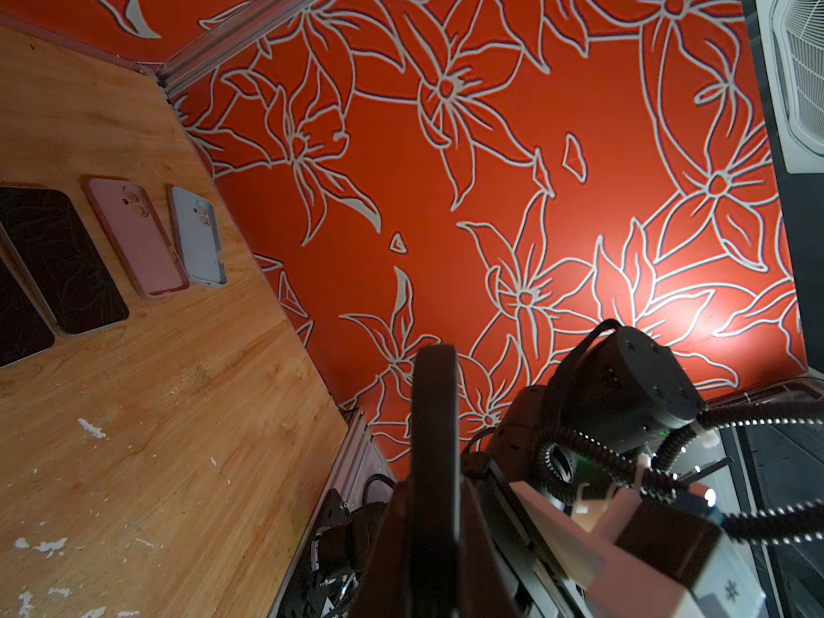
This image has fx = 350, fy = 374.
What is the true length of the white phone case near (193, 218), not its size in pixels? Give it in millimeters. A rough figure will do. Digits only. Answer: 148
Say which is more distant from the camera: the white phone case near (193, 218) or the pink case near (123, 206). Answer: white phone case
